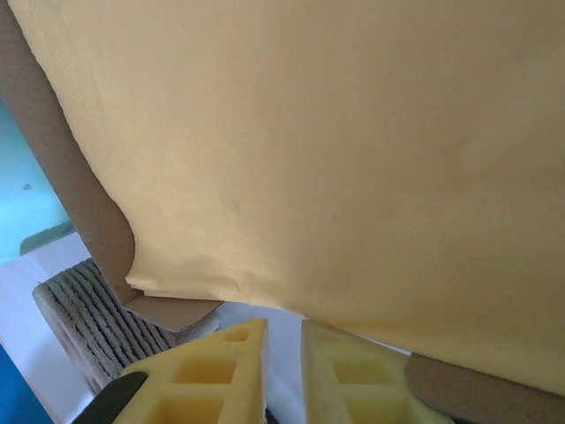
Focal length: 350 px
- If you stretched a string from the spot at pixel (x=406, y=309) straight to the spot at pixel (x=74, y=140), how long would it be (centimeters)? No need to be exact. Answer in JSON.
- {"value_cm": 16}
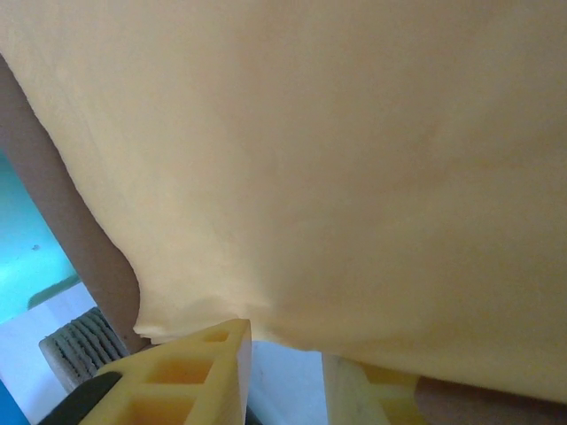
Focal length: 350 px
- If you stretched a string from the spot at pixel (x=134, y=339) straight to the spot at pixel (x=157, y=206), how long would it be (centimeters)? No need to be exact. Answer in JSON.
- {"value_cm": 9}
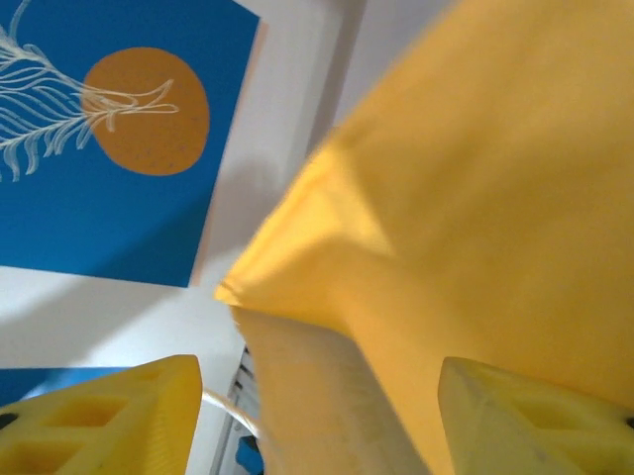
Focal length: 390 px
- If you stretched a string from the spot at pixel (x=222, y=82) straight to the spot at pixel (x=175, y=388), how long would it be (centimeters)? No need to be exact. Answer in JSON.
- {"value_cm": 54}
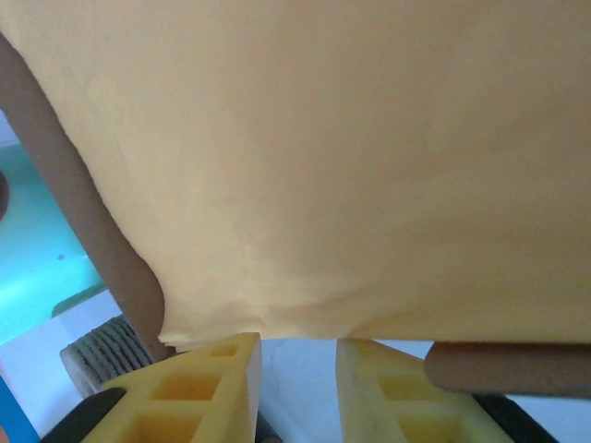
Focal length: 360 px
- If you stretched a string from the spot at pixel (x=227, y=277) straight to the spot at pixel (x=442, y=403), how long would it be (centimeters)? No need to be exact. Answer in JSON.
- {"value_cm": 9}
